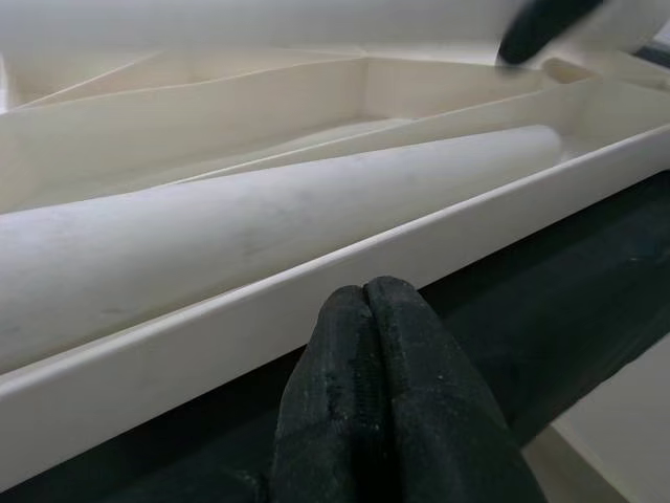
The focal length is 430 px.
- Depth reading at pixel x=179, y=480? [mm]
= 108
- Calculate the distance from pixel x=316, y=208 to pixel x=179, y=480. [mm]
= 82
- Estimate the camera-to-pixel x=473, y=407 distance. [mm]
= 60
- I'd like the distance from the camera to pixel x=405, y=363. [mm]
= 65
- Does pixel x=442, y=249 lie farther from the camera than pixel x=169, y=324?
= Yep
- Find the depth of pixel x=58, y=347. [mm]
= 100
